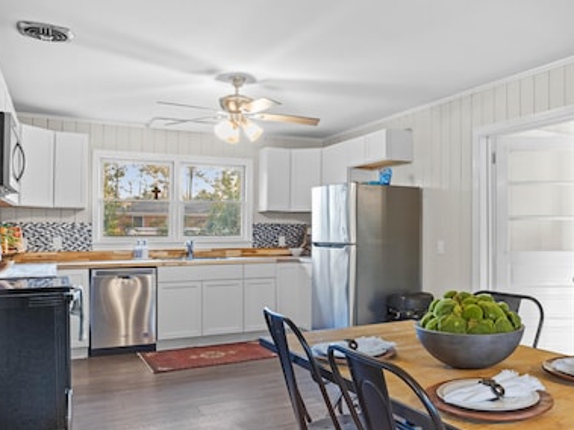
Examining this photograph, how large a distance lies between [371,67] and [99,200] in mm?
3493

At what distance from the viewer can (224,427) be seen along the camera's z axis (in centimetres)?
328

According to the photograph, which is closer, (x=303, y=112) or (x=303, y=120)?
(x=303, y=120)

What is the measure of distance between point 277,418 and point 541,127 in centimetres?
274

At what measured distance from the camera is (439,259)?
4641mm

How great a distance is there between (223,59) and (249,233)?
3.12 metres

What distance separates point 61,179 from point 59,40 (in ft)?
7.80

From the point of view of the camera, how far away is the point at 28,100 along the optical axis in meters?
5.08

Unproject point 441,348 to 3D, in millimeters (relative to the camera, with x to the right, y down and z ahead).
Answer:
(496, 430, 1656)

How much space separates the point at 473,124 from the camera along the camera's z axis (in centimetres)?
424

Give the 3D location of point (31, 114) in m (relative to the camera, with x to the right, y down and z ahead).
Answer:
(-2.51, -0.99, 5.66)

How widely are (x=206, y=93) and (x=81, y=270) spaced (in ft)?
6.79

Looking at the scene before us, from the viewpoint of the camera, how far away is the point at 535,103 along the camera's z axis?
3.66m

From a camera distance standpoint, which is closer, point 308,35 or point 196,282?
point 308,35

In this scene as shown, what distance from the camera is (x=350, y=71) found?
3.92 m

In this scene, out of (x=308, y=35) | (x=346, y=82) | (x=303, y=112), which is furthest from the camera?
(x=303, y=112)

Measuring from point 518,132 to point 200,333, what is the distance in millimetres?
3596

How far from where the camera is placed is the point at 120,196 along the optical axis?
6.09m

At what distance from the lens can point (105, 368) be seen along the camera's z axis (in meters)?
4.80

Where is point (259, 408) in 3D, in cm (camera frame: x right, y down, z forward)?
(-18, 131, 362)

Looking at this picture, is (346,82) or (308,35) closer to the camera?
(308,35)

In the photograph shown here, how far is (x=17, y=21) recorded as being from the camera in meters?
3.22

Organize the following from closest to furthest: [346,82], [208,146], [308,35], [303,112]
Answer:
[308,35], [346,82], [303,112], [208,146]
